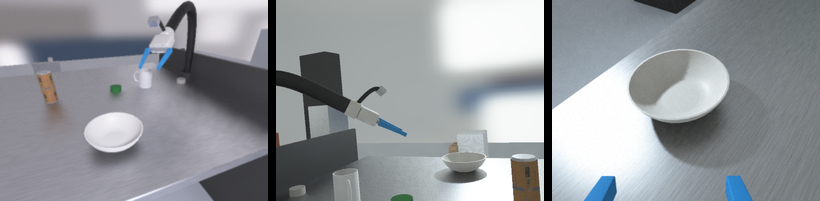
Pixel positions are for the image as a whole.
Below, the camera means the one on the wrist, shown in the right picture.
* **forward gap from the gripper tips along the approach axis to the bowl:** 292 mm
